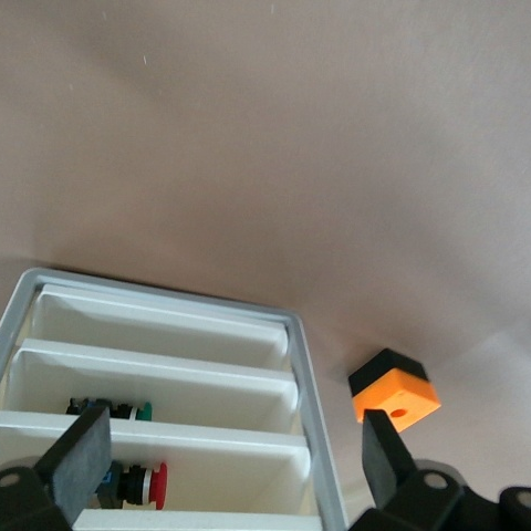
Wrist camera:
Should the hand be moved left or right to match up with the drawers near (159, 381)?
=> Left
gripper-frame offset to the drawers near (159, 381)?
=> Left 8.8 cm / down 6.3 cm / forward 23.6 cm
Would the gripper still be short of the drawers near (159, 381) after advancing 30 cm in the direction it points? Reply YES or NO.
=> NO
